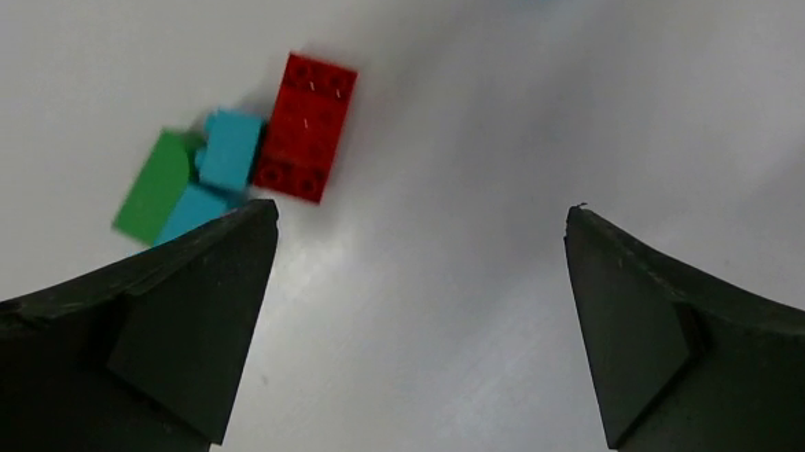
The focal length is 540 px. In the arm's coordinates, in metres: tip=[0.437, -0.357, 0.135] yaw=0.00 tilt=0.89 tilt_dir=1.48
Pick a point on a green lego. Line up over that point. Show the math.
Green lego: pixel (166, 173)
Going straight down, the gripper lands at: (403, 192)
Error right in the image ~ -0.100 m
Error up in the image ~ 0.010 m
Image right, in the arm's axes = (cos(yaw), sin(yaw)) = (cos(0.00), sin(0.00)) = (1.000, 0.000)
Image up, in the arm's axes = (-sin(yaw), cos(yaw)) = (0.000, 1.000)
Move = error right * image right + error up * image up = -0.100 * (1.000, 0.000) + 0.010 * (0.000, 1.000) = (-0.100, 0.010) m
Target = tip + move = (0.437, -0.357) + (-0.100, 0.010) = (0.337, -0.347) m
Length of the move = sqrt((-0.100)**2 + 0.010**2) = 0.100 m
Lined up already (within 0.02 m)? 0.100 >= 0.02, so no
